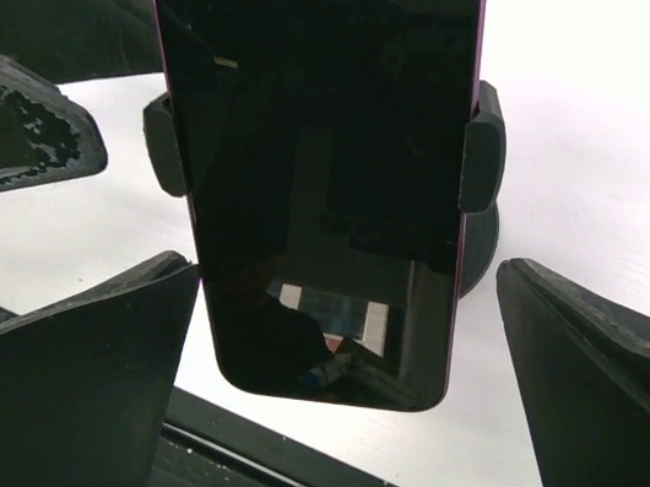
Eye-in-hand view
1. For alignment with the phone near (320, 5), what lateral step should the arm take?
The horizontal offset in the image from the tool tip to the phone near (320, 5) is 0.2 inches left.
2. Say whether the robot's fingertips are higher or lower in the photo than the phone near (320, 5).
The robot's fingertips are lower in the photo.
